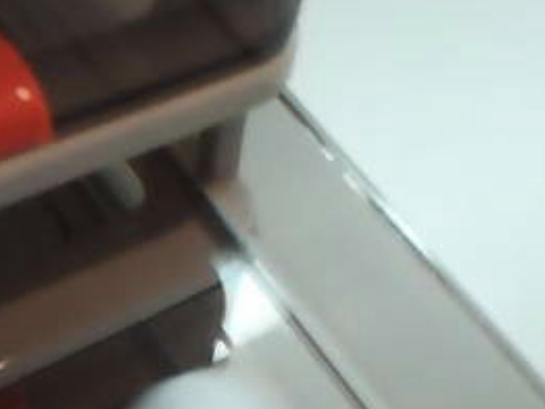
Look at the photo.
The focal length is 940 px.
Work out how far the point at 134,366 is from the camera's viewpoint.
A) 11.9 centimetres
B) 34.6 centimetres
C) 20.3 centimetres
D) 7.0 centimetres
C
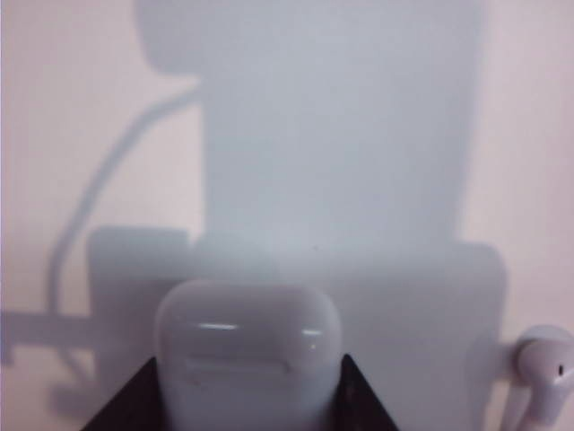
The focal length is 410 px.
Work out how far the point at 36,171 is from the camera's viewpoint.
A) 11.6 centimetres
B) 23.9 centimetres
A
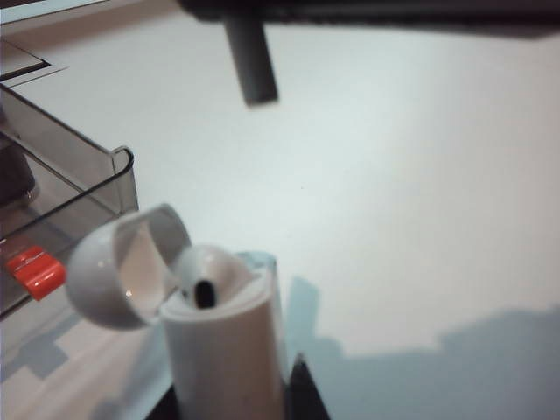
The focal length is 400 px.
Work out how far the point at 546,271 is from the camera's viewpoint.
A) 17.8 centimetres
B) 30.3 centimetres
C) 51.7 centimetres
B
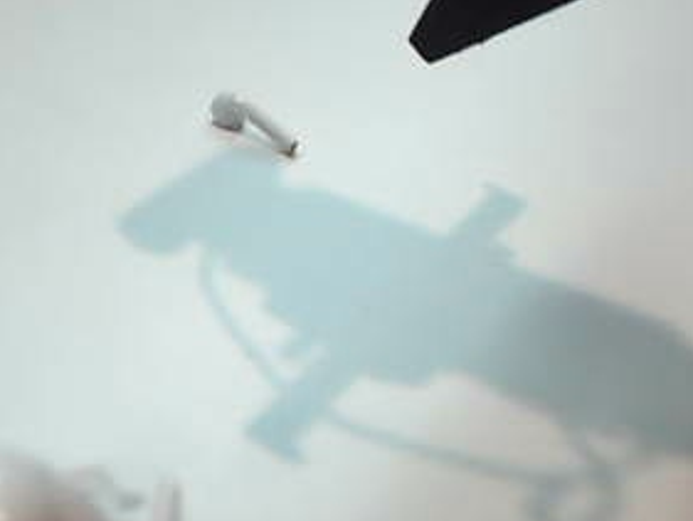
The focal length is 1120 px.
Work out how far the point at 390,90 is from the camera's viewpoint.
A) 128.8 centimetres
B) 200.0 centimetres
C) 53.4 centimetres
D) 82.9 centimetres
C
